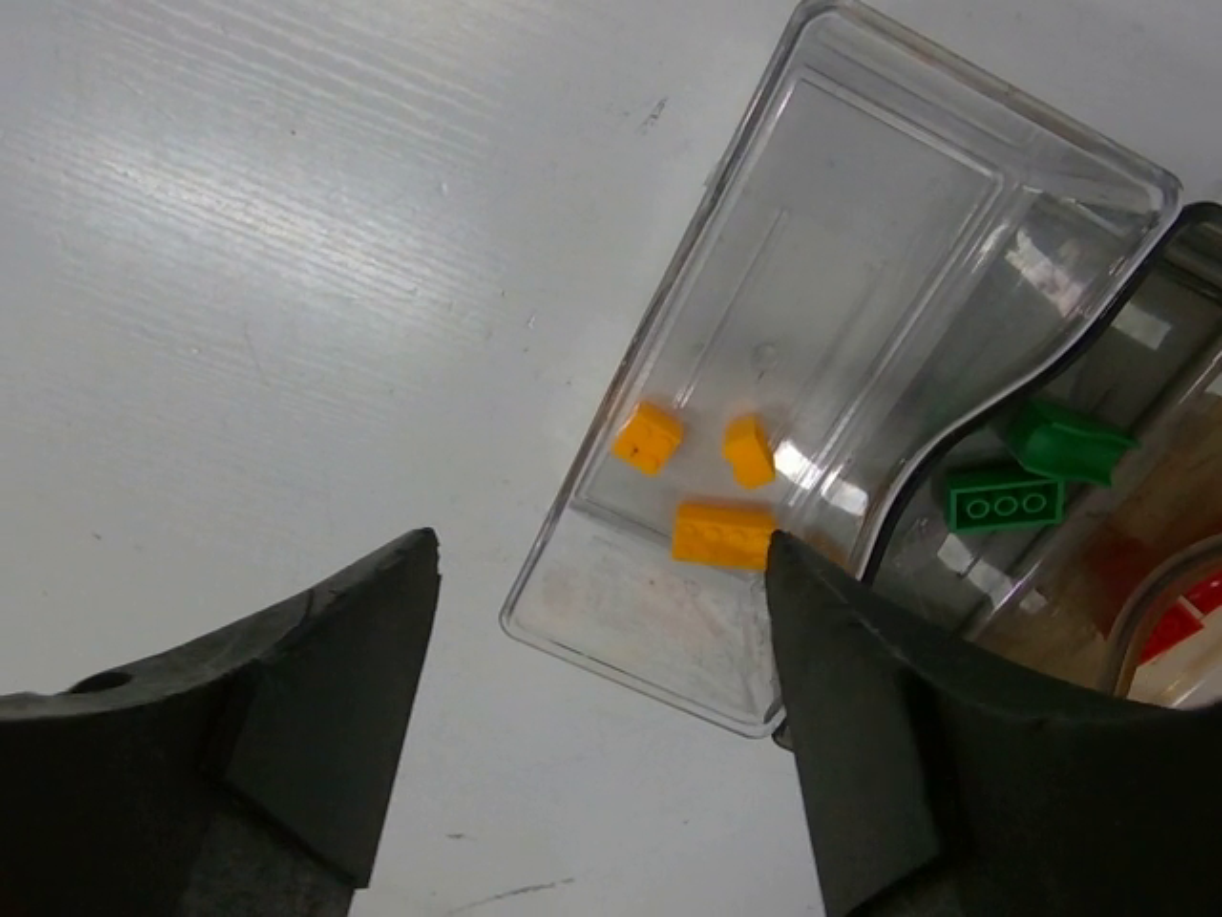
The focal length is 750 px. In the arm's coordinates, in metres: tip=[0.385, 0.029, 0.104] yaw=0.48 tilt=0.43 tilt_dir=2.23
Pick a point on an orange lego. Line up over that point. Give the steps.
Orange lego: at (652, 434)
Where the gripper would land: (636, 387)
Offset right in the image ≈ 0.005 m
Offset up in the image ≈ -0.010 m
Image right, in the arm's axes = (cos(yaw), sin(yaw)) = (cos(0.48), sin(0.48)) = (0.887, 0.462)
Image up, in the arm's axes = (-sin(yaw), cos(yaw)) = (-0.462, 0.887)
Move = offset right × image right + offset up × image up = 0.005 × (0.887, 0.462) + (-0.010) × (-0.462, 0.887) = (0.009, -0.007) m
New position = tip + move = (0.385, 0.029) + (0.009, -0.007) = (0.394, 0.022) m
Length of the move = √(0.009² + (-0.007)²) = 0.011 m
Lined up before the move (within 0.02 m)? 0.011 < 0.02, so yes
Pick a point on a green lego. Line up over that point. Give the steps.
Green lego: at (986, 497)
Where the gripper would land: (636, 387)
Offset right in the image ≈ 0.106 m
Offset up in the image ≈ -0.029 m
Image right, in the arm's axes = (cos(yaw), sin(yaw)) = (cos(0.48), sin(0.48)) = (0.887, 0.462)
Image up, in the arm's axes = (-sin(yaw), cos(yaw)) = (-0.462, 0.887)
Move = offset right × image right + offset up × image up = 0.106 × (0.887, 0.462) + (-0.029) × (-0.462, 0.887) = (0.107, 0.023) m
New position = tip + move = (0.385, 0.029) + (0.107, 0.023) = (0.492, 0.052) m
Length of the move = √(0.107² + 0.023²) = 0.109 m
Lined up before the move (within 0.02 m)? 0.109 ≥ 0.02, so no
